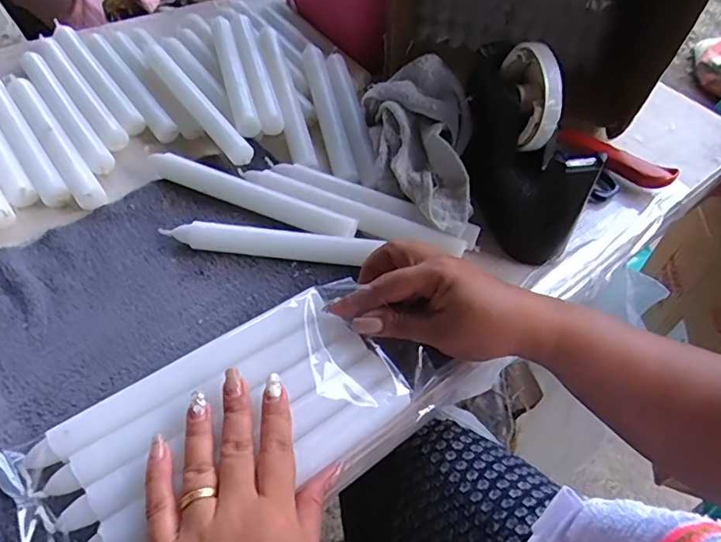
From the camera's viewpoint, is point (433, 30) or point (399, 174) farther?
point (433, 30)

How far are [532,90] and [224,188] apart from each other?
271 millimetres

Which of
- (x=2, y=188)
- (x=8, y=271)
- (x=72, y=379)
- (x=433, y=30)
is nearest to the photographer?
(x=72, y=379)

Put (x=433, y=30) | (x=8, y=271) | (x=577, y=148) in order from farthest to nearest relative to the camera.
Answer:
(x=433, y=30)
(x=577, y=148)
(x=8, y=271)

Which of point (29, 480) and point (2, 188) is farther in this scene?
point (2, 188)

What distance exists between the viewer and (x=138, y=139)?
51.0 centimetres

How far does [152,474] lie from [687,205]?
547 mm

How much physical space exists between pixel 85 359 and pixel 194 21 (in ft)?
1.494

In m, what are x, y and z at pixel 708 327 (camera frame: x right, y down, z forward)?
(0.428, 0.069, 0.631)

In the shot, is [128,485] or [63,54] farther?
[63,54]

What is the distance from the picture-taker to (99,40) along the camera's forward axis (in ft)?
1.917

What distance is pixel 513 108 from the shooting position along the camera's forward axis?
17.13 inches

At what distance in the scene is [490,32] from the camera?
635 mm

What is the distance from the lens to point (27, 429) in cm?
32.0

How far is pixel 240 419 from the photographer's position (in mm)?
303

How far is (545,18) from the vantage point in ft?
1.967

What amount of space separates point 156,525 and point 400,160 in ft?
1.067

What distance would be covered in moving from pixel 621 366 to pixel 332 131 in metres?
0.331

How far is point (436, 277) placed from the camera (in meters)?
0.334

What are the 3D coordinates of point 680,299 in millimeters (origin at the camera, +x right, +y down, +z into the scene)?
(439, 39, 707)

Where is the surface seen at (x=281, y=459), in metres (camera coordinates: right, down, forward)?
(-0.043, 0.103, 0.288)

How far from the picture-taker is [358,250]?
41.7 cm

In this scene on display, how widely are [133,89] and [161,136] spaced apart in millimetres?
68
